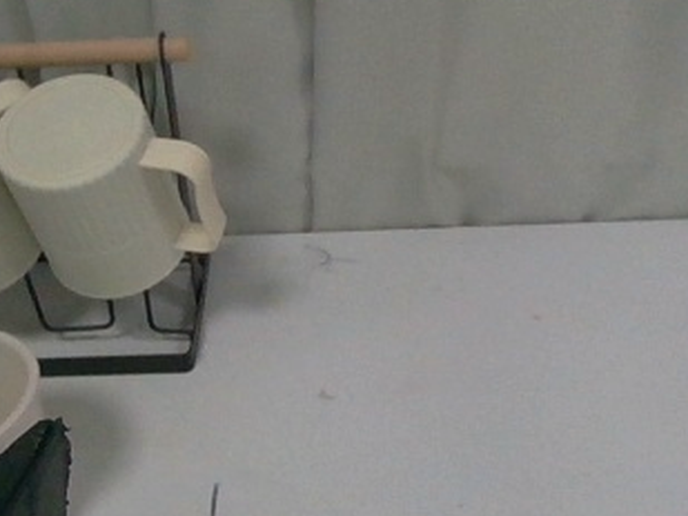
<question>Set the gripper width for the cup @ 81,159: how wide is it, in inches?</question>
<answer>The cup @ 81,159: about 3.1in.</answer>
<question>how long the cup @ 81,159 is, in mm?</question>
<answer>117mm end to end.</answer>
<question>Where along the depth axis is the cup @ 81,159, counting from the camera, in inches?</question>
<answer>I'd estimate 16.2in.</answer>
